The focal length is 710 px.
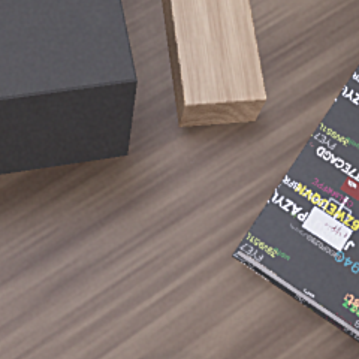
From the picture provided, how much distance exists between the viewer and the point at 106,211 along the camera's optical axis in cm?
31.2

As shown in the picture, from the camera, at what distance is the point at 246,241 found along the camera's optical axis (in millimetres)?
300

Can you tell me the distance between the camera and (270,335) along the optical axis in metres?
0.303

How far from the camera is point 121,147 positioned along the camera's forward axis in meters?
0.309

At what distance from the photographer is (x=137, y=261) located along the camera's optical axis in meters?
0.307

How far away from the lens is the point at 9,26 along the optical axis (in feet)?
0.823

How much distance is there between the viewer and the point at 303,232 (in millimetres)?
304

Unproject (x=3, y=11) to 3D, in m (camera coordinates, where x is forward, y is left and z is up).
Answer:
(0.252, 0.062, 0.060)

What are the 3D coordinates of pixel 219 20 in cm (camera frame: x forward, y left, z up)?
(32.1, -1.7, 7.1)

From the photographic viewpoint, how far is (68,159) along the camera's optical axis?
1.017ft
